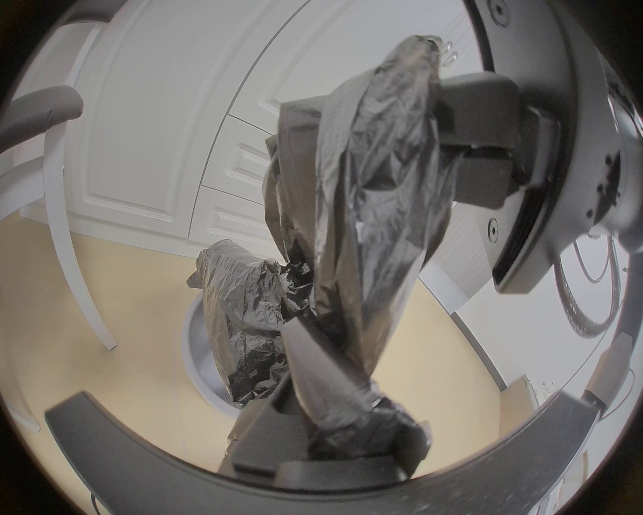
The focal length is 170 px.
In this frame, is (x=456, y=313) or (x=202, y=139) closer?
(x=202, y=139)

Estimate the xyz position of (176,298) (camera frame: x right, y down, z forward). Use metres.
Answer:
(-0.390, 0.106, 0.378)

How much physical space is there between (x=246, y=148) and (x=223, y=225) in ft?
0.759

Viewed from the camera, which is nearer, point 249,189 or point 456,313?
point 249,189

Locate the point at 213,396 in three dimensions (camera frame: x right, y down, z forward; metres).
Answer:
(-0.109, 0.139, 0.129)

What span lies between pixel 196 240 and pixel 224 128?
1.080 ft

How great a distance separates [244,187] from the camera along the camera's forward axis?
42.1 centimetres

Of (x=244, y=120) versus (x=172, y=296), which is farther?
(x=172, y=296)

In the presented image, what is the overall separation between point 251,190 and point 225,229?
0.480ft

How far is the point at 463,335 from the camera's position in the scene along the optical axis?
5.048 ft

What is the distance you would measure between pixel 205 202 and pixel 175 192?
84 mm

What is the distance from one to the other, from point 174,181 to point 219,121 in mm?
181

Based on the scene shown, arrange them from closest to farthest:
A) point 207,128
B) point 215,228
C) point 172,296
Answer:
point 207,128 → point 172,296 → point 215,228

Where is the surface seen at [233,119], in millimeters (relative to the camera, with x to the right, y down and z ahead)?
(-195, -308, 296)

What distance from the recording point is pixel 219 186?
15.35 inches

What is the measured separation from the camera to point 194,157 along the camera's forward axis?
0.315 m

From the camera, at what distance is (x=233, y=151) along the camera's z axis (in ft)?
1.133

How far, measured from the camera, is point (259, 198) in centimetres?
46.2

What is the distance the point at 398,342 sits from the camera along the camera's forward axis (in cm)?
81.3

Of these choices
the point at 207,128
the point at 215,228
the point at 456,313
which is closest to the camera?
the point at 207,128

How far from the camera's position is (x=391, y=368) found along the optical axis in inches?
24.58

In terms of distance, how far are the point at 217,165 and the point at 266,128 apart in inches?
5.76

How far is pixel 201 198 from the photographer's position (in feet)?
1.273
